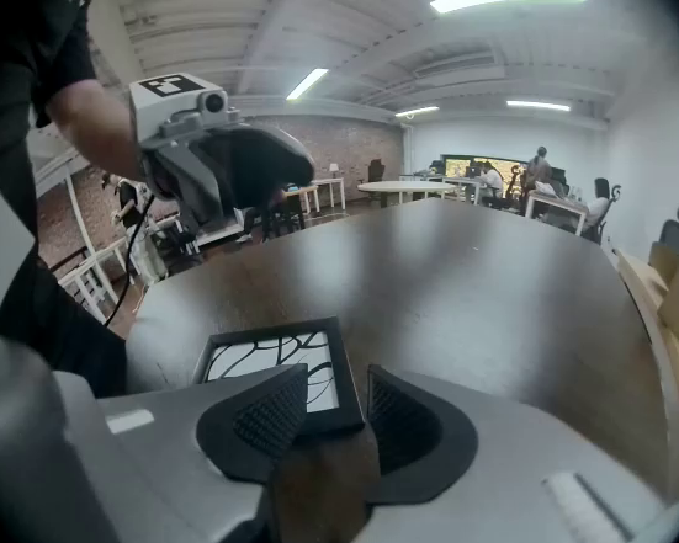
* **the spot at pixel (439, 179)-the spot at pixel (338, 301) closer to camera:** The spot at pixel (338, 301)
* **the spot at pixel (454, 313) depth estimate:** 21.3 centimetres
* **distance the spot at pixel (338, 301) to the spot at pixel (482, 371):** 18.8 centimetres
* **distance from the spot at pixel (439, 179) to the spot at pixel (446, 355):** 526.8 centimetres
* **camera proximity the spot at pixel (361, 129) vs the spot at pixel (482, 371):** The spot at pixel (482, 371)
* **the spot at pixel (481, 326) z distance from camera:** 18.9 centimetres
